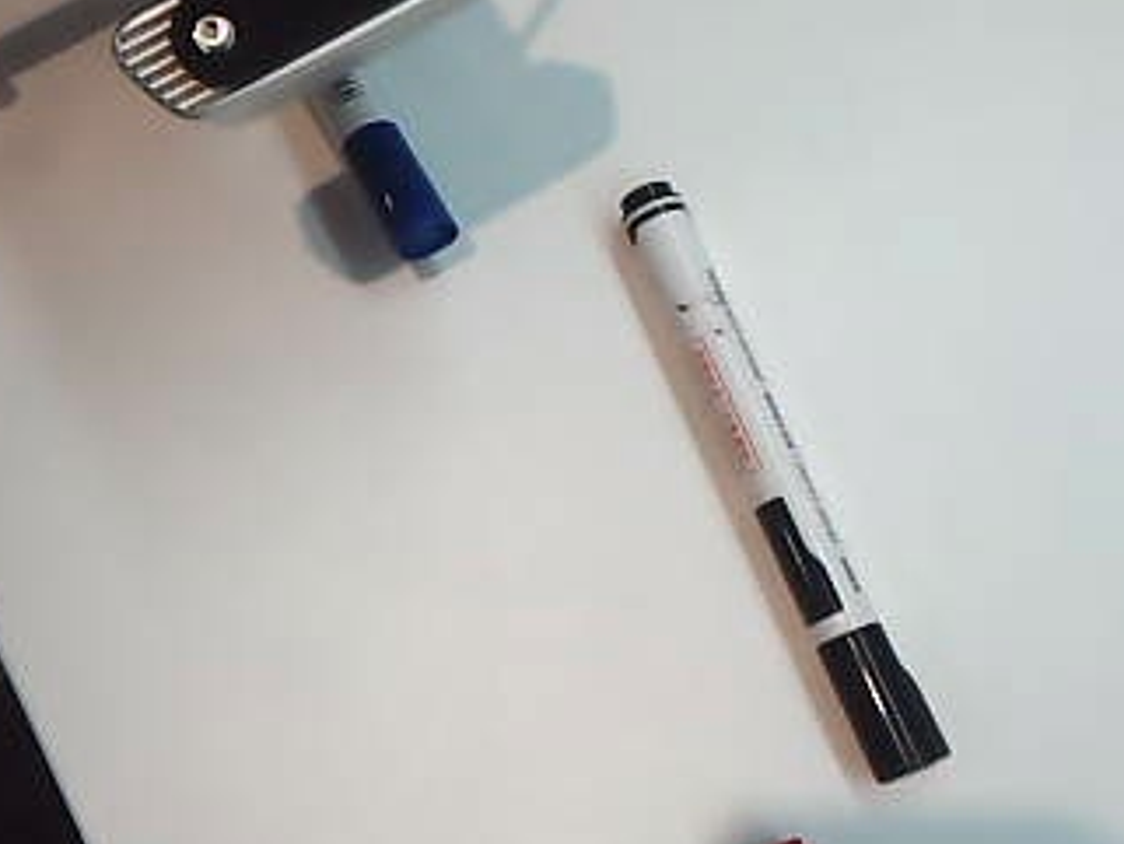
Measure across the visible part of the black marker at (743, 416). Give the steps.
Physical size: about 14.6 cm
Opposite edges: (633, 190), (915, 769)
Size in the image = sqrt((915 - 633)^2 + (769 - 190)^2) = 644 px
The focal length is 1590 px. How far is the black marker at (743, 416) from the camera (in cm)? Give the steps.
Distance = focal length * physical size / size in the image = 1590 * 14.6 / 644 = 36.0 cm
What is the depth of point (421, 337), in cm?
38.1
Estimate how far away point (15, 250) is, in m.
0.395
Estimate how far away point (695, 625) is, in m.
0.357
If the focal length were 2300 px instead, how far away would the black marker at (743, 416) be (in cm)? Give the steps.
Distance = focal length * physical size / size in the image = 2300 * 14.6 / 644 = 52.1 cm
